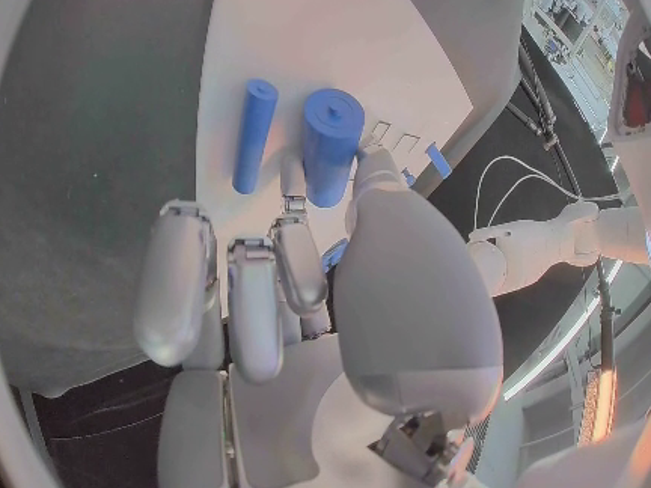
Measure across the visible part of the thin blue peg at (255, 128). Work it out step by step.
True size ≈ 5.0 cm
Endpoints: (243, 194), (264, 80)
Apparent size = √((264 − 243)² + (194 − 80)²) = 116 px
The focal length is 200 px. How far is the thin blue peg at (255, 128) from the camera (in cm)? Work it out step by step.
Depth = focal length × true size ÷ apparent size = 200 × 5.0 ÷ 116 = 8.6 cm
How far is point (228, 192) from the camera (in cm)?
11.8
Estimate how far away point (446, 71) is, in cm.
16.1
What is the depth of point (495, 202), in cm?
62.0
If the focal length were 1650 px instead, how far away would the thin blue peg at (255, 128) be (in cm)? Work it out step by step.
Depth = focal length × true size ÷ apparent size = 1650 × 5.0 ÷ 116 = 71.1 cm
